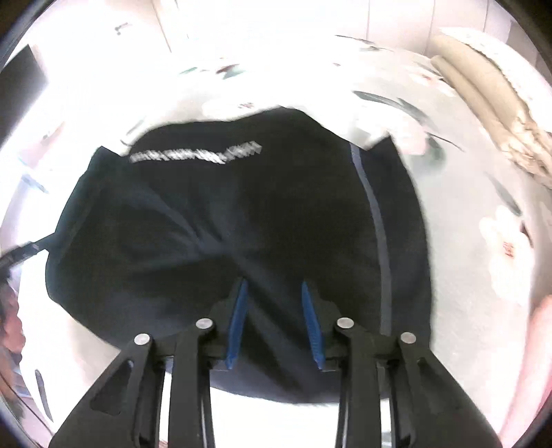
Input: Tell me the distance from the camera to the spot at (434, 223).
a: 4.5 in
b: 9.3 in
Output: b: 9.3 in
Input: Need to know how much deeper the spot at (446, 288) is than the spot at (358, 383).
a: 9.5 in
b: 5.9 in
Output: b: 5.9 in
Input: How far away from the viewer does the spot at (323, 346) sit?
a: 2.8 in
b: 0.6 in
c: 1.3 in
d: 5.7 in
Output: a: 2.8 in
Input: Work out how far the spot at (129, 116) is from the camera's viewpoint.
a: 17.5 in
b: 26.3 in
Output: a: 17.5 in
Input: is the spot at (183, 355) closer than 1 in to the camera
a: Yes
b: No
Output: b: No
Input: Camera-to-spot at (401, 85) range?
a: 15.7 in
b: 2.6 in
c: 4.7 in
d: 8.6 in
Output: a: 15.7 in
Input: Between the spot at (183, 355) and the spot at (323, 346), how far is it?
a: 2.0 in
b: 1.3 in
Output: a: 2.0 in
